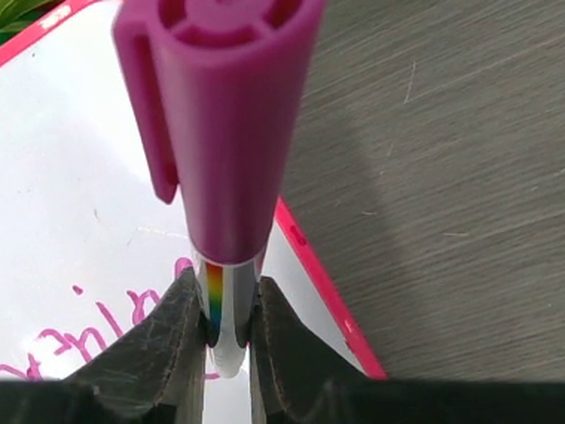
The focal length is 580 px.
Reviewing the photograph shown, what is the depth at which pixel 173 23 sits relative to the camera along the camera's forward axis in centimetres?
4.7

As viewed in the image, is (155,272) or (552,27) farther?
(552,27)

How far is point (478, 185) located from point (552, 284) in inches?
2.37

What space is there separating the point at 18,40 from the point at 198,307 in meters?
0.140

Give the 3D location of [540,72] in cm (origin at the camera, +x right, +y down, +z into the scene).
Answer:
(13.3, -7.2, 31.2)

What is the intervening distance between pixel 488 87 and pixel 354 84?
2.96 inches

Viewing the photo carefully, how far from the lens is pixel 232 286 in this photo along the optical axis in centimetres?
9.9

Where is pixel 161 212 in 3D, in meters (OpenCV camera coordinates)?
(-0.043, 0.000, 0.205)

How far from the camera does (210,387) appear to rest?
212mm

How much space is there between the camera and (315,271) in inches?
8.19

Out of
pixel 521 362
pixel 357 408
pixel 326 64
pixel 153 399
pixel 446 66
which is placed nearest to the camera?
pixel 357 408

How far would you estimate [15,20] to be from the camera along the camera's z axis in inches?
16.82

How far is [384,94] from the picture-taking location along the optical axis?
0.343m

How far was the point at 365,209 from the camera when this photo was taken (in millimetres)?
324

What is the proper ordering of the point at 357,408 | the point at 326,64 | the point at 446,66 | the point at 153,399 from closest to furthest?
1. the point at 357,408
2. the point at 153,399
3. the point at 446,66
4. the point at 326,64

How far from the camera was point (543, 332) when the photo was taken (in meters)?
0.272

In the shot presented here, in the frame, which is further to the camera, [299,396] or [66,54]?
[66,54]

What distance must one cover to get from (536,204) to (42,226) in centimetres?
22.7

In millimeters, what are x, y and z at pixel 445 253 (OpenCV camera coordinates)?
(82, 21, 300)

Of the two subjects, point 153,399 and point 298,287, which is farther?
point 298,287

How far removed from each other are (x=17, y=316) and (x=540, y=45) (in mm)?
287

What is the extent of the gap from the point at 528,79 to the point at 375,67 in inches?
3.31

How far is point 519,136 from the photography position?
30.5 cm
